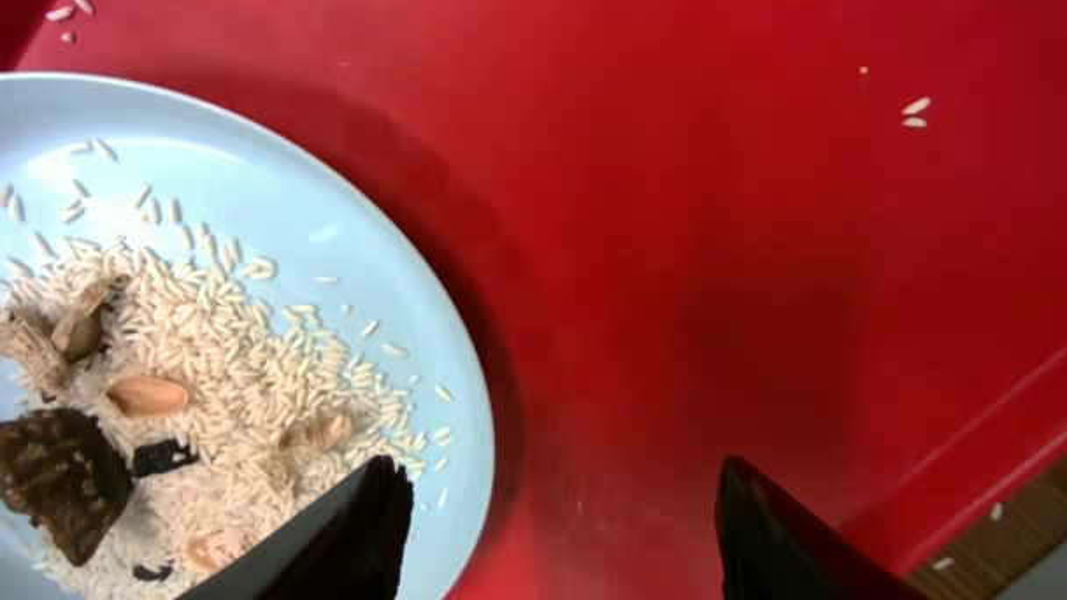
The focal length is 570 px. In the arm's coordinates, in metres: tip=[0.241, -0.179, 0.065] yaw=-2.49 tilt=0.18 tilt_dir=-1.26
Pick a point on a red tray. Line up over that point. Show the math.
Red tray: at (781, 281)
Where the gripper would land: (542, 329)
Offset right in the image ≈ 0.070 m
Offset up in the image ≈ 0.014 m
Image right, in the arm's axes = (cos(yaw), sin(yaw)) = (cos(-2.49), sin(-2.49)) = (-0.795, -0.606)
Image up, in the arm's axes = (-sin(yaw), cos(yaw)) = (0.606, -0.795)
Move = offset right * image right + offset up * image up = 0.070 * (-0.795, -0.606) + 0.014 * (0.606, -0.795) = (-0.047, -0.054) m
Goal = tip + move = (0.241, -0.179) + (-0.047, -0.054) = (0.194, -0.233) m
Length of the move = sqrt((-0.047)^2 + (-0.054)^2) = 0.072 m
Already lined up (within 0.02 m)? 0.072 >= 0.02, so no
